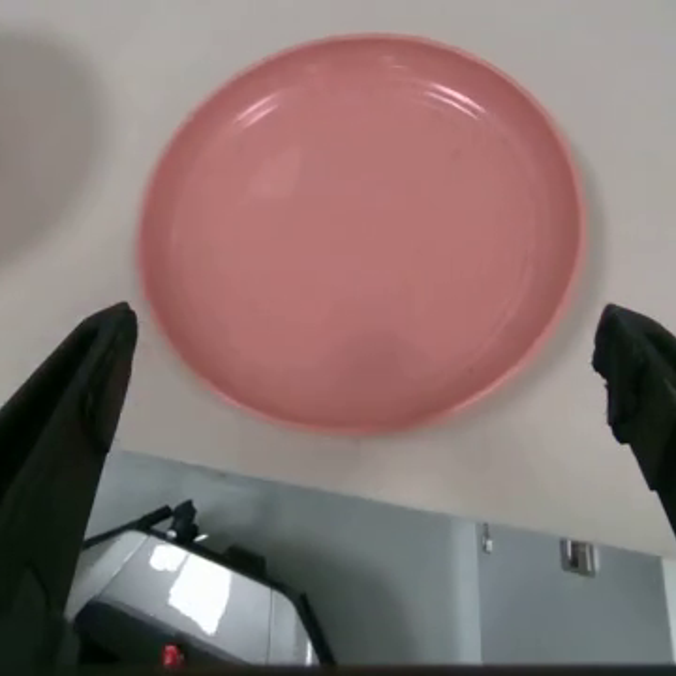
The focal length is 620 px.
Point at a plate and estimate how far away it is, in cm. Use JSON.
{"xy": [361, 224], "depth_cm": 26.3}
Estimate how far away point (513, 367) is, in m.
0.217
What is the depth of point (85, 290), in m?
0.270
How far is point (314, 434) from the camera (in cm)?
23.4
